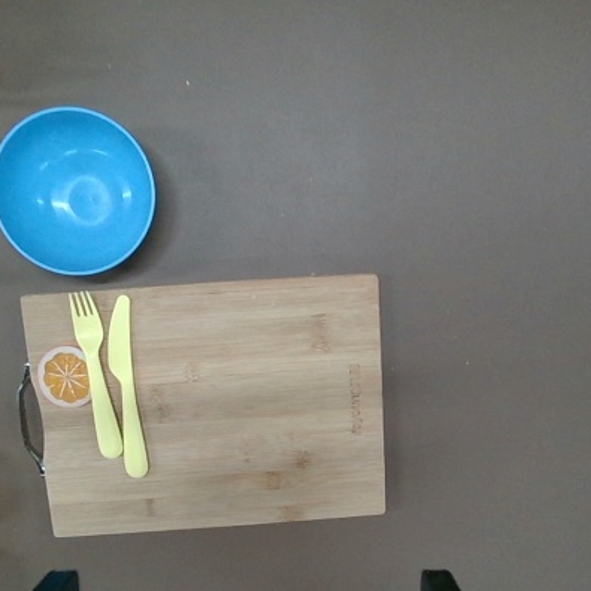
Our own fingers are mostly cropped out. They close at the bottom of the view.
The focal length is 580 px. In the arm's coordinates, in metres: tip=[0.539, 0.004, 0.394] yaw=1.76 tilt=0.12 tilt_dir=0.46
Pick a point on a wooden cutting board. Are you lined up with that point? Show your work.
Wooden cutting board: pixel (258, 376)
Where the gripper would land: (264, 350)
Offset right in the image ~ -0.006 m
Offset up in the image ~ -0.025 m
Image right, in the arm's axes = (cos(yaw), sin(yaw)) = (cos(1.76), sin(1.76)) = (-0.188, 0.982)
Image up, in the arm's axes = (-sin(yaw), cos(yaw)) = (-0.982, -0.188)
Move = offset right * image right + offset up * image up = -0.006 * (-0.188, 0.982) + (-0.025) * (-0.982, -0.188) = (0.026, -0.001) m
Target = tip + move = (0.539, 0.004) + (0.026, -0.001) = (0.565, 0.003) m
Distance to move = sqrt(0.026**2 + (-0.001)**2) = 0.026 m
Lined up (within 0.02 m)? 0.026 >= 0.02, so no
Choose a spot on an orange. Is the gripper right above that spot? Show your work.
Orange: pixel (63, 372)
Where the gripper would land: (264, 350)
Offset right in the image ~ -0.187 m
Offset up in the image ~ -0.015 m
Image right, in the arm's axes = (cos(yaw), sin(yaw)) = (cos(1.76), sin(1.76)) = (-0.188, 0.982)
Image up, in the arm's axes = (-sin(yaw), cos(yaw)) = (-0.982, -0.188)
Move = offset right * image right + offset up * image up = -0.187 * (-0.188, 0.982) + (-0.015) * (-0.982, -0.188) = (0.050, -0.181) m
Target = tip + move = (0.539, 0.004) + (0.050, -0.181) = (0.589, -0.177) m
Distance to move = sqrt(0.050**2 + (-0.181)**2) = 0.188 m
Lined up (within 0.02 m)? 0.188 >= 0.02, so no
